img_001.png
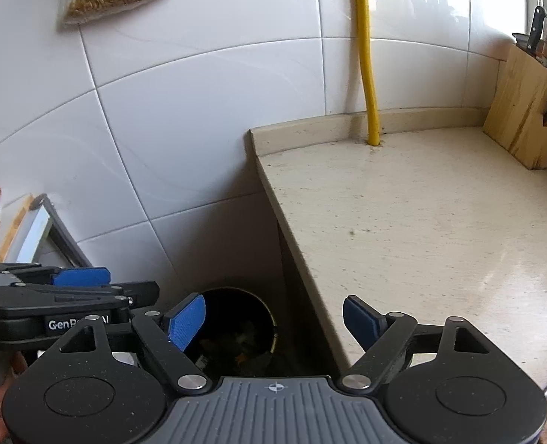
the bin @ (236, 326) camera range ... 59 centimetres
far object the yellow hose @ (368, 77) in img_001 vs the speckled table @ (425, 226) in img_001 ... the yellow hose
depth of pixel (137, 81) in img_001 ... 32 centimetres
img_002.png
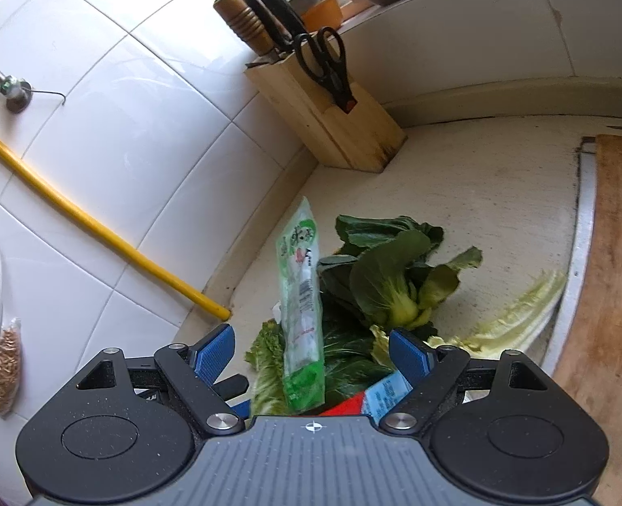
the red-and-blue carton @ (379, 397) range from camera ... 16 centimetres
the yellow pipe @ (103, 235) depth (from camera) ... 38 centimetres
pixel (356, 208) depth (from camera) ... 41 centimetres
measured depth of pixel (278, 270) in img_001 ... 63 centimetres
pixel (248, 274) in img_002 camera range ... 50 centimetres
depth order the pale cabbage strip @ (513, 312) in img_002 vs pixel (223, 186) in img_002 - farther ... pixel (223, 186) in img_002
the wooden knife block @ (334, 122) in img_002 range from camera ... 38 centimetres
